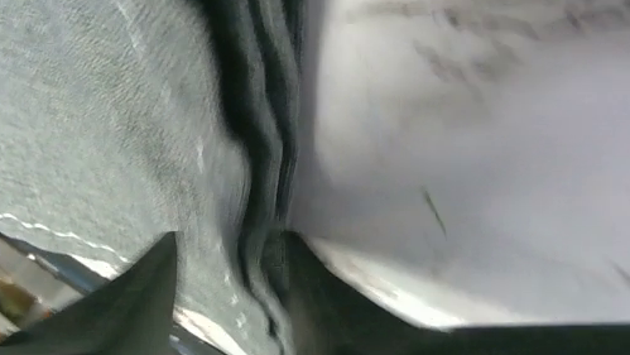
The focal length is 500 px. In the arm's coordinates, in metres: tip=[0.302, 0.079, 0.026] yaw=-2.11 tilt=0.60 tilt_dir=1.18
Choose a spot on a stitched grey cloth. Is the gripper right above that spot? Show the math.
Stitched grey cloth: at (87, 30)
Going straight down, the gripper lands at: (232, 243)
Error right in the image ≈ -0.048 m
Error up in the image ≈ 0.052 m
Image right, in the arm's axes = (cos(yaw), sin(yaw)) = (cos(-2.11), sin(-2.11)) = (-0.513, -0.858)
Image up, in the arm's axes = (-sin(yaw), cos(yaw)) = (0.858, -0.513)
Move = error right × image right + error up × image up = -0.048 × (-0.513, -0.858) + 0.052 × (0.858, -0.513) = (0.069, 0.015) m
Goal = tip + move = (0.302, 0.079) + (0.069, 0.015) = (0.371, 0.094) m
Distance to move = √(0.069² + 0.015²) = 0.071 m
Lined up (within 0.02 m)? 0.071 ≥ 0.02, so no
